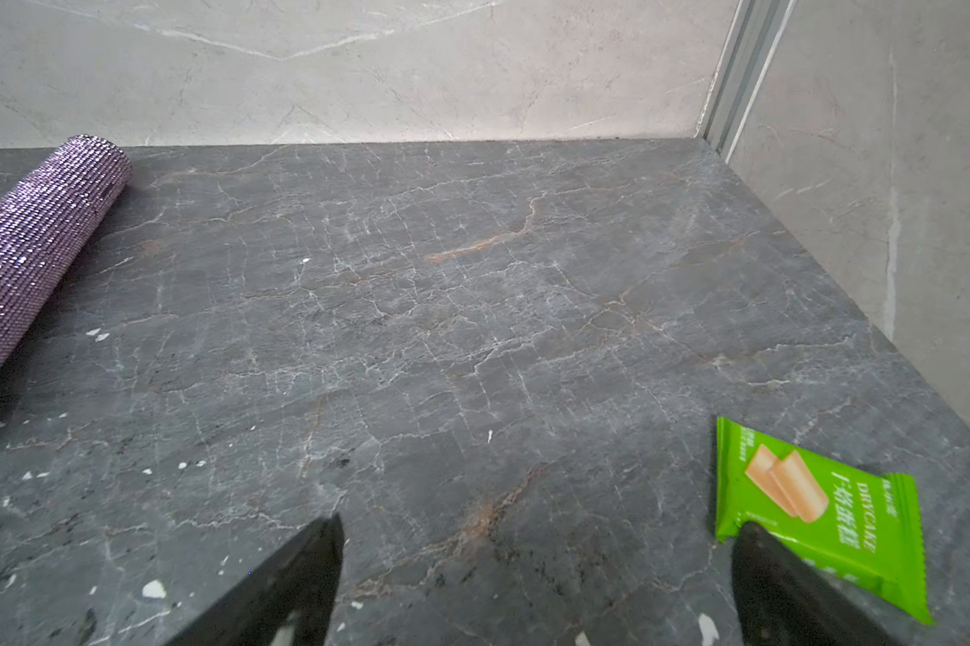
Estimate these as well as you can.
how far is the glittery mic in front of gripper along the direction its pointing
A rough figure will do.
0.22 m

vertical gripper-frame offset to the glittery mic? A rough figure will do.
up 0.05 m

Which way should I jog the tool to line it up with the glittery mic, left or right?
left

